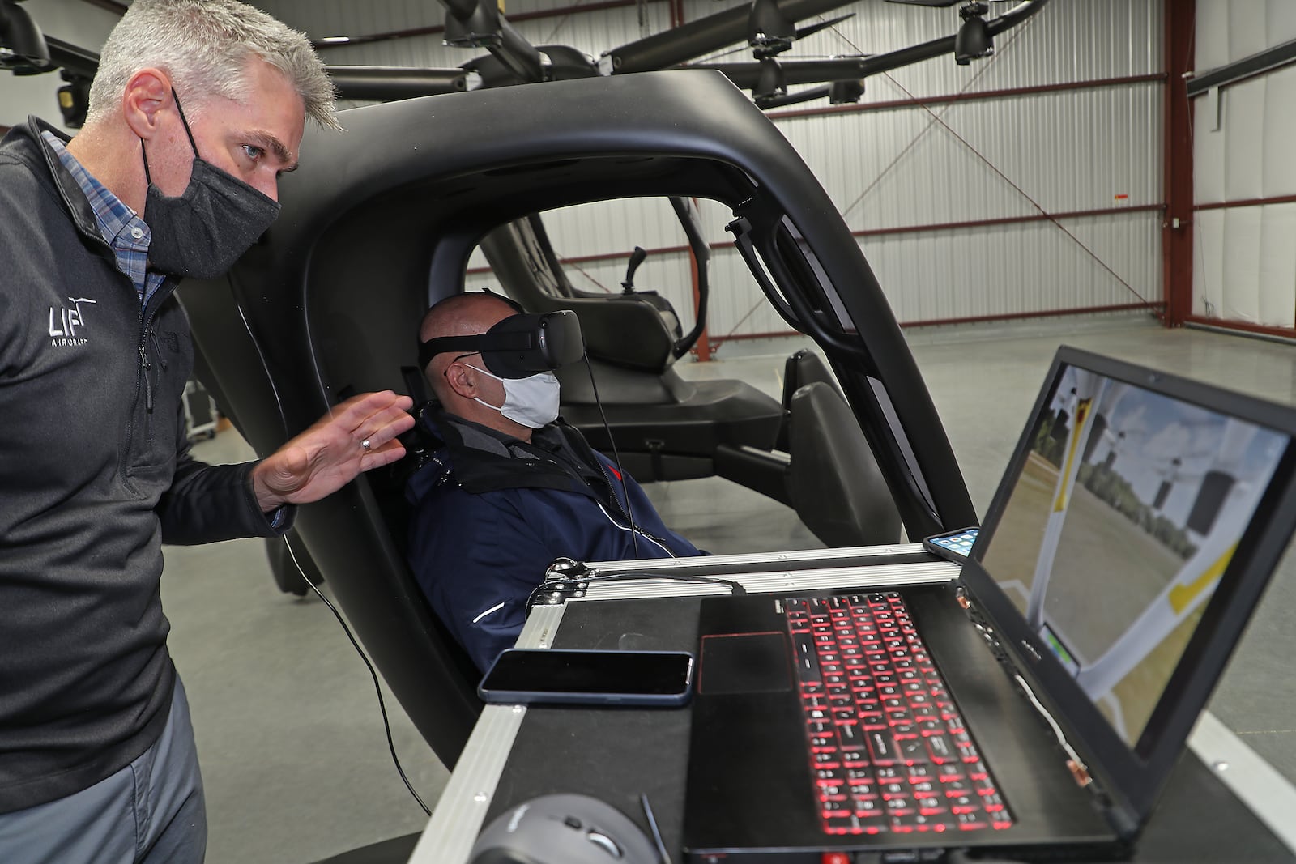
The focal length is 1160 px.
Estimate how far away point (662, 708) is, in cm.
107.8
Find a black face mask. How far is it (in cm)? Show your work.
Position in the image: (204, 219)
Endpoints: (168, 272), (232, 176)
Size in pixels = √((232 − 168)² + (272 − 176)²) = 115 px
Actual size ≈ 13.4 cm
Depth = focal length × actual size / size in pixels = 1160 × 13.4 / 115 = 135.2 cm
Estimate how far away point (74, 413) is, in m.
1.197
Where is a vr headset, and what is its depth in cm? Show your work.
Position in the image: (517, 345)
Endpoints: (419, 354), (583, 339)
Size in pixels = √((583 − 419)² + (354 − 339)²) = 165 px
Actual size ≈ 25.7 cm
Depth = focal length × actual size / size in pixels = 1160 × 25.7 / 165 = 180.7 cm
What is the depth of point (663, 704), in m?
1.075
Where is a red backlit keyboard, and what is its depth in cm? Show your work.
Position in the image: (884, 725)
Endpoints: (816, 597), (941, 831)
Size in pixels = √((941 − 816)² + (831 − 597)²) = 265 px
Actual size ≈ 23.1 cm
Depth = focal length × actual size / size in pixels = 1160 × 23.1 / 265 = 101.1 cm
